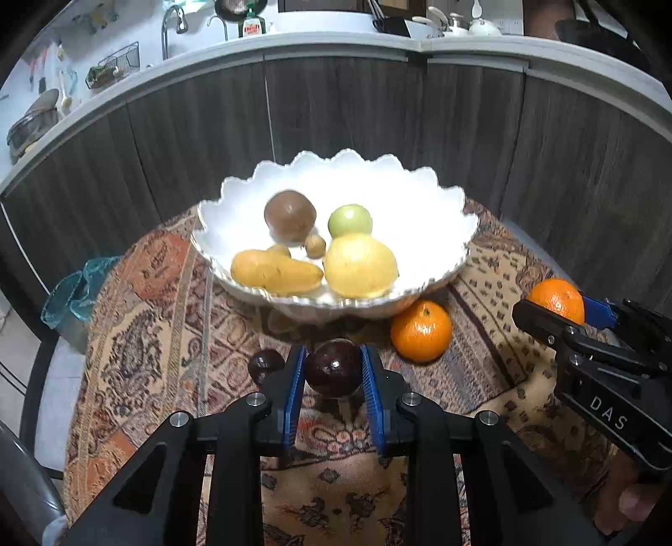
Kindly provide the distance between the spot at (x=140, y=381) and the spot at (x=516, y=311). Give it in m. Number only.
0.288
The spot at (x=516, y=311) vs the spot at (x=307, y=88): is the first one nearer the camera? (yes/no)
yes
How much further from the lens than the spot at (x=140, y=381) is the spot at (x=242, y=110), in m? Number only.
0.366
Let me know the depth of the spot at (x=199, y=326). Give it in m. Number only.
0.212
